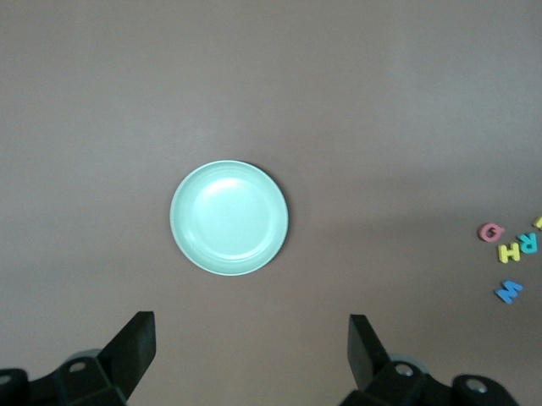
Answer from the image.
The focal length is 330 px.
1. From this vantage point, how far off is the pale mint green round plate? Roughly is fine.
Maybe 58 cm.
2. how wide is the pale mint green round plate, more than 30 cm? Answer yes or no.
No
